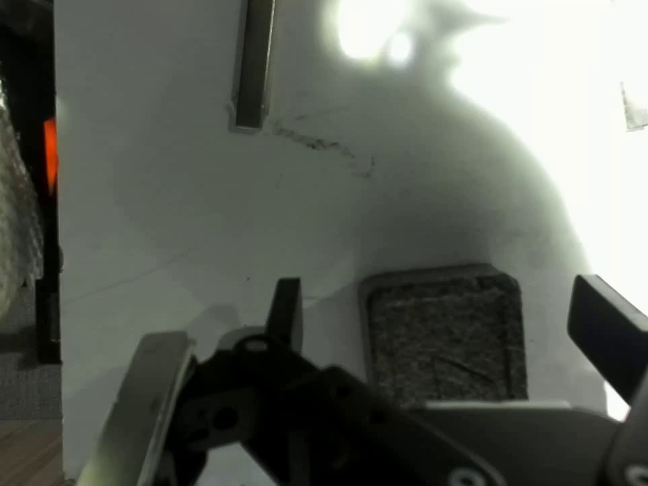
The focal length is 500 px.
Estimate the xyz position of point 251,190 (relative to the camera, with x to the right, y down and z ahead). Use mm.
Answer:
(-27, -20, 184)

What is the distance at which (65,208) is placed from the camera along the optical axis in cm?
18.8

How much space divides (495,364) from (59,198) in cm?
16.7

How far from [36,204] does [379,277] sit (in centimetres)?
15.3

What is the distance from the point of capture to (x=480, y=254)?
18.0 centimetres

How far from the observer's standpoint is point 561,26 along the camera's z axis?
0.592 ft

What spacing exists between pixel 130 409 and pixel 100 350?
10.3 cm

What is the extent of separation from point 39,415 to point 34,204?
40.52 inches

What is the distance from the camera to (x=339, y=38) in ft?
0.604

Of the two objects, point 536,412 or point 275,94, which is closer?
point 536,412

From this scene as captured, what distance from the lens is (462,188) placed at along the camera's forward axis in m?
0.181

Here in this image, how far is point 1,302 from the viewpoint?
219 mm

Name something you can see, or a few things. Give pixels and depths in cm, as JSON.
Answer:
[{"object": "black eraser", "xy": [448, 331], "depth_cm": 16.6}]

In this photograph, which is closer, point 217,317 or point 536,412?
point 536,412

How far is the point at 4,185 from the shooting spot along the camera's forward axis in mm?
199

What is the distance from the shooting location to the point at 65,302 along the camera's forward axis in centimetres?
18.8

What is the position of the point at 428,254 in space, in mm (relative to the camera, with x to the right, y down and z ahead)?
(39, 4, 181)
